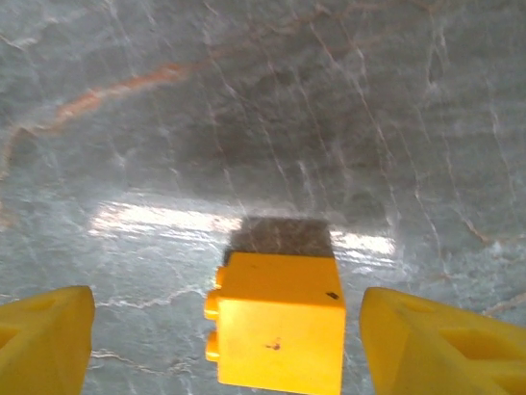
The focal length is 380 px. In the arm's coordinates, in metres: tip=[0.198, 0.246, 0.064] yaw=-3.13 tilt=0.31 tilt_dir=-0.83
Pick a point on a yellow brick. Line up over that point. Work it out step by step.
Yellow brick: pixel (277, 306)
Spot straight below the gripper: (255, 230)
Error right in the picture: about 0.011 m
Error up in the picture: about -0.011 m
Picture right, in the arm's axes = (cos(yaw), sin(yaw)) = (cos(-3.13), sin(-3.13)) = (-1.000, -0.012)
Picture up, in the arm's axes = (-sin(yaw), cos(yaw)) = (0.012, -1.000)
Move = error right * picture right + error up * picture up = 0.011 * (-1.000, -0.012) + (-0.011) * (0.012, -1.000) = (-0.011, 0.011) m
Goal = tip + move = (0.198, 0.246) + (-0.011, 0.011) = (0.187, 0.257) m
Length of the move = sqrt((-0.011)^2 + 0.011^2) = 0.016 m
Lined up to begin with (within 0.02 m)? 0.016 < 0.02, so yes
